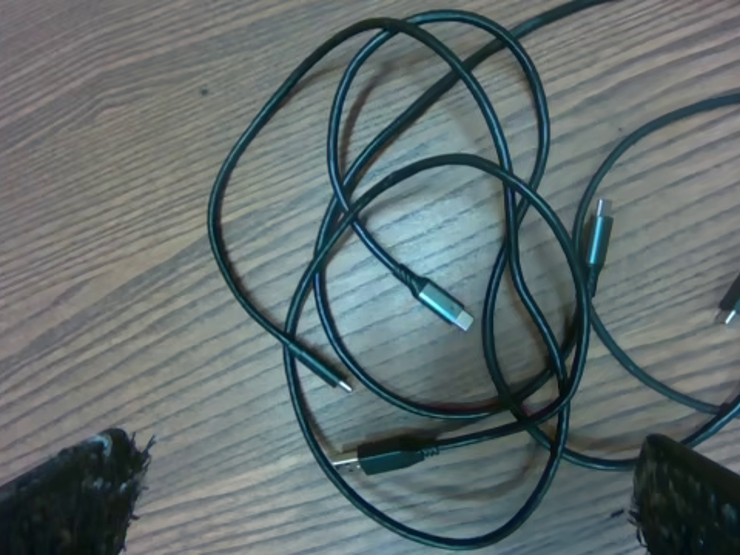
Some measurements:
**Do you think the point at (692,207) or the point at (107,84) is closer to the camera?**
The point at (692,207).

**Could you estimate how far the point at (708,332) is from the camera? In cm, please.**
About 21.6 centimeters.

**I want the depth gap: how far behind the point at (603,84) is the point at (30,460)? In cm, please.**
About 3.9 centimeters.

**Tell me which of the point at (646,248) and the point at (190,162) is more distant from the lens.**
The point at (190,162).

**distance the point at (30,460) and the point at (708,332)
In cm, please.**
About 34.0 centimeters.

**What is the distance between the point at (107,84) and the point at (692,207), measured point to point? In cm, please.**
About 30.0 centimeters.

